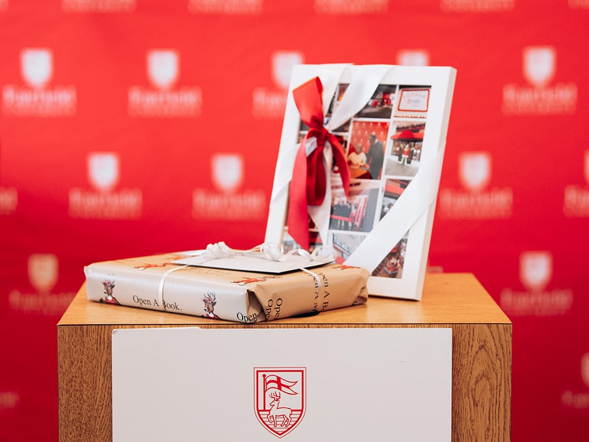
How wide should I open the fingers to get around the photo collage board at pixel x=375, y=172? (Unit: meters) about 0.23 m
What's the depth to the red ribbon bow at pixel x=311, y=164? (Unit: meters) about 1.51 m
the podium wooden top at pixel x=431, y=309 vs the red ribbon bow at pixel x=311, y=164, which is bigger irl the podium wooden top
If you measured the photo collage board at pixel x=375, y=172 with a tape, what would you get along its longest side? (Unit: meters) about 0.32 m
